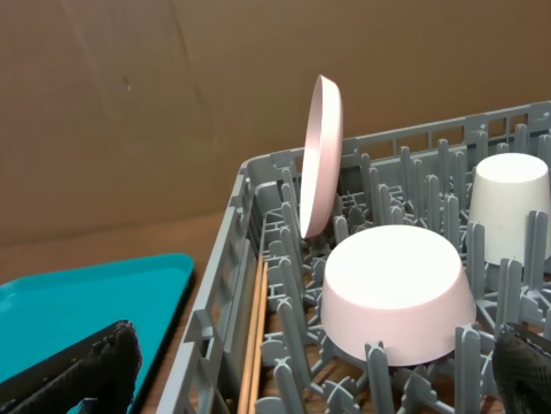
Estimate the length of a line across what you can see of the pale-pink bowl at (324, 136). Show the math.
Physical size ≈ 15.7 cm
Edges: (314, 235), (330, 80)
Size in the image = √((330 − 314)² + (235 − 80)²) = 156 px
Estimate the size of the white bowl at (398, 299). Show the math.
Physical size ≈ 10.5 cm
Edges: (323, 295), (471, 295)
Size in the image = 471 − 323 = 148 px
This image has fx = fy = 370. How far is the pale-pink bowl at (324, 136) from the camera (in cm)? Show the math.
Depth = focal length × physical size / size in the image = 370 × 15.7 / 156 = 37.2 cm
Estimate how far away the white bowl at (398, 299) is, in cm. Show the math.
Depth = focal length × physical size / size in the image = 370 × 10.5 / 148 = 26.2 cm
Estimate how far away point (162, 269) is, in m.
0.495
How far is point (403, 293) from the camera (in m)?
0.241
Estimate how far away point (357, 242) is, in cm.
29.9
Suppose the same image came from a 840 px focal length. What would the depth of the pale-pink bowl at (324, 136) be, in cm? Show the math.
Depth = focal length × physical size / size in the image = 840 × 15.7 / 156 = 84.5 cm
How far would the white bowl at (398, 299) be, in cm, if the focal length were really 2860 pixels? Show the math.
Depth = focal length × physical size / size in the image = 2860 × 10.5 / 148 = 202.9 cm
